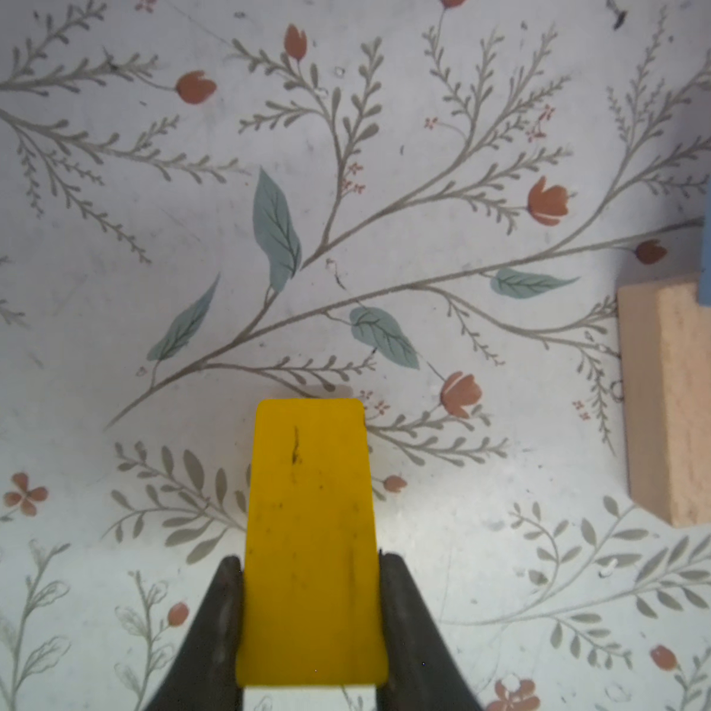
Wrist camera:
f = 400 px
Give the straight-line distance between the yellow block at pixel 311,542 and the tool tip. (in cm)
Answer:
I'd put it at 1.3 centimeters.
